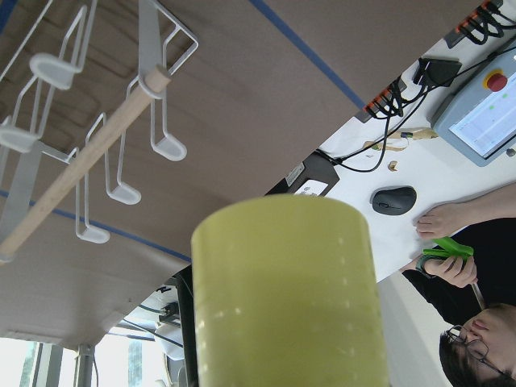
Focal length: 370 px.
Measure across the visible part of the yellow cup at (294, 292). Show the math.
Actual span ≈ 6.5 cm
Opposite edges: (195, 297), (376, 288)
Span in pixels = √((376 - 195)² + (297 - 288)²) = 181 px
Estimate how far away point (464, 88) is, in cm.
64.4
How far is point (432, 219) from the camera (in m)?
0.92
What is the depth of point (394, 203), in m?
0.83
